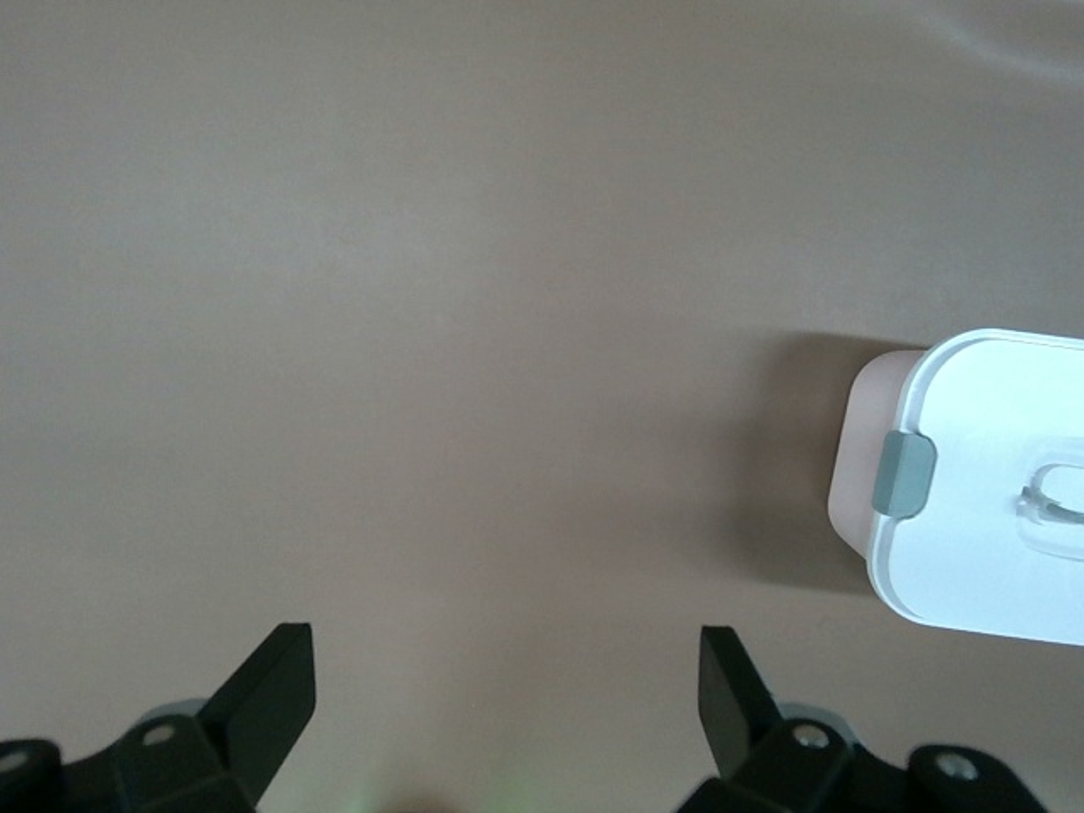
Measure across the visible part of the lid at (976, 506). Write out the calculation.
True size ≈ 23.7 cm
Endpoints: (976, 331), (976, 630)
Apparent size = 630 − 331 = 299 px
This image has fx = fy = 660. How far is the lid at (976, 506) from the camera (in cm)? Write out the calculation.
Depth = focal length × true size ÷ apparent size = 660 × 23.7 ÷ 299 = 52.3 cm
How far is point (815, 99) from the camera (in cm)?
60.5
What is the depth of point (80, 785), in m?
0.101
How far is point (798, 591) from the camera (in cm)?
67.1
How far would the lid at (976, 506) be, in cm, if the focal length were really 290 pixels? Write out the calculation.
Depth = focal length × true size ÷ apparent size = 290 × 23.7 ÷ 299 = 23.0 cm
